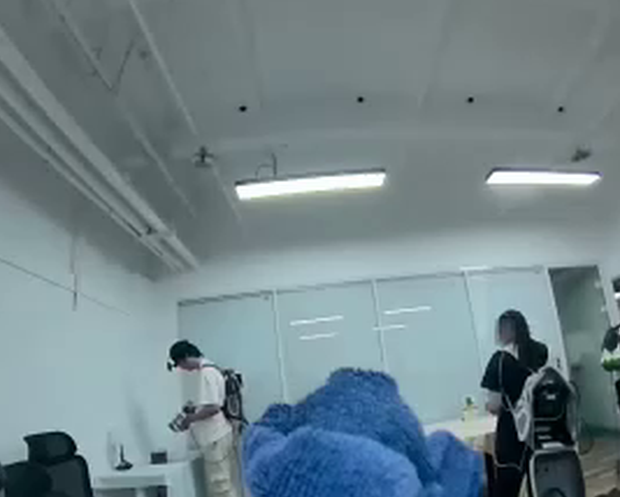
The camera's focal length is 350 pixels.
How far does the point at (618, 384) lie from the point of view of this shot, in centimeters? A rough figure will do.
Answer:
Looks like 226cm.
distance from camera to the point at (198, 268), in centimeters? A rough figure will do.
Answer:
Around 381cm.
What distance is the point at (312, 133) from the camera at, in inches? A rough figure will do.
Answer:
Approximately 133in.
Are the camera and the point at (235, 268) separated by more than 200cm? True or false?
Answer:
true
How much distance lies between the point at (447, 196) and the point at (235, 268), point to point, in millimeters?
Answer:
Around 2611mm.
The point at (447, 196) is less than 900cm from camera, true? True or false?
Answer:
true
